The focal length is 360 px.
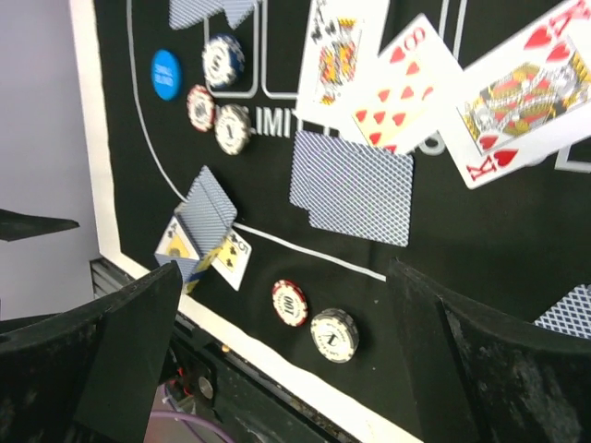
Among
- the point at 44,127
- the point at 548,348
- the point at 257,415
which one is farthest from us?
the point at 44,127

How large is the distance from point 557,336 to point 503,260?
0.491 feet

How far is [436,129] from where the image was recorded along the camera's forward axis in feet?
0.724

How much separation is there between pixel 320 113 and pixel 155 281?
0.634 feet

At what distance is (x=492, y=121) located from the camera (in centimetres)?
20.0

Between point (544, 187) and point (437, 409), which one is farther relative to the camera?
point (544, 187)

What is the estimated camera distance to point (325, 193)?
287 mm

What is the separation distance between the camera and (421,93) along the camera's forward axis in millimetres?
222

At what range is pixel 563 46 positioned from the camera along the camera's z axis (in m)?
0.173

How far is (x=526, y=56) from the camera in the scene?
18.3 centimetres

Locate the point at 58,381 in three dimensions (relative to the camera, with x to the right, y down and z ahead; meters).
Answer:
(-0.049, 0.033, 0.074)

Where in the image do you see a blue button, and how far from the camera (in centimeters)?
(165,73), 38.8 centimeters

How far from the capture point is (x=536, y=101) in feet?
0.606

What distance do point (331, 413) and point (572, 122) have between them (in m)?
0.298

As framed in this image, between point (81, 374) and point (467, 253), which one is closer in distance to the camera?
point (81, 374)

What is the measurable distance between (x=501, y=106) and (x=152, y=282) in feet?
0.639

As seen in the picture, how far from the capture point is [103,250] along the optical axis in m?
0.635

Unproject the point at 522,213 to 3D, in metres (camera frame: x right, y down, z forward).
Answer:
(0.124, -0.005, 0.199)
